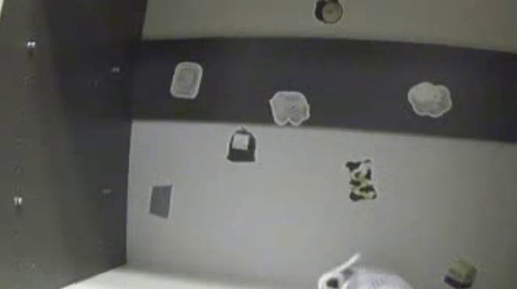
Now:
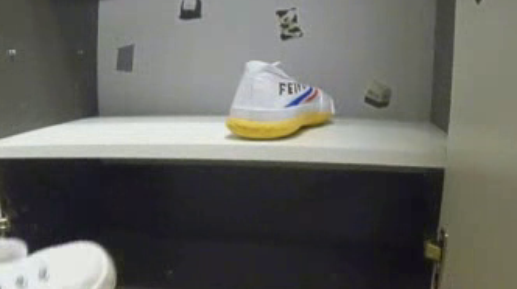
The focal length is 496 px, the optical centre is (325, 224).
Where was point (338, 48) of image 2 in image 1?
[419, 217]
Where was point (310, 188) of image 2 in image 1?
out of view
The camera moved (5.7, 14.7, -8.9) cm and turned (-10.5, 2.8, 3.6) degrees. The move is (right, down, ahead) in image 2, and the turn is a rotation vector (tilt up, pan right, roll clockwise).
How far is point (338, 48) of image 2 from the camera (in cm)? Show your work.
In image 1: (419, 217)
Lens distortion: too large to triangulate
Depth by eye ≈ 63.3 cm
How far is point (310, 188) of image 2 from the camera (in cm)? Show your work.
In image 1: out of view, so can't triangulate
Depth by eye ≈ 71.6 cm
